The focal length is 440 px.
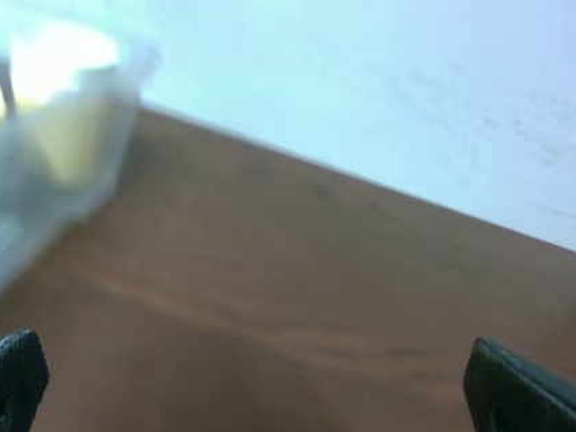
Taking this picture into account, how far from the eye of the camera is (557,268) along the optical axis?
607 mm

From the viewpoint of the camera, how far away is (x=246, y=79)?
1.836 ft

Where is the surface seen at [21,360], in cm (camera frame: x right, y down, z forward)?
(-5.3, 2.9, 8.3)

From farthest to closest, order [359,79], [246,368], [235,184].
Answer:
[359,79], [235,184], [246,368]

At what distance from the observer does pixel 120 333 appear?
0.284 m

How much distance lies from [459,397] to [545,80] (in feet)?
1.320

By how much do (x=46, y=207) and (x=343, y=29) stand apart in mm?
386

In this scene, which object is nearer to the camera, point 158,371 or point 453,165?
point 158,371

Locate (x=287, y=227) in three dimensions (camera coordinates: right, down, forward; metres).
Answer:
(-0.002, 0.012, 0.460)

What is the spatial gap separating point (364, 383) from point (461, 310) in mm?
170

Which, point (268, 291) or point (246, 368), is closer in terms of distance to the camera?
point (246, 368)

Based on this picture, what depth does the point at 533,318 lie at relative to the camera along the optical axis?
0.484m

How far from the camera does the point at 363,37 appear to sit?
1.734ft

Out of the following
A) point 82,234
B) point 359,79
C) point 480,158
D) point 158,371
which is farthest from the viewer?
point 480,158

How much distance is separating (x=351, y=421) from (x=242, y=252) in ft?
0.554

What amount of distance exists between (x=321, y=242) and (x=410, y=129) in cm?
22.7

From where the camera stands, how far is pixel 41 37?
318mm

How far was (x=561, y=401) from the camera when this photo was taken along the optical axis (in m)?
0.073

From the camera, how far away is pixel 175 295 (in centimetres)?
32.8

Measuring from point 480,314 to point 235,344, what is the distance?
0.268 m

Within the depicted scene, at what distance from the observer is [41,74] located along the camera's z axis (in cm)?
29.1

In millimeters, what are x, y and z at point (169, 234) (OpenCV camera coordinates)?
(-106, 16, 384)

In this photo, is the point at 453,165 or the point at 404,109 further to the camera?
the point at 453,165
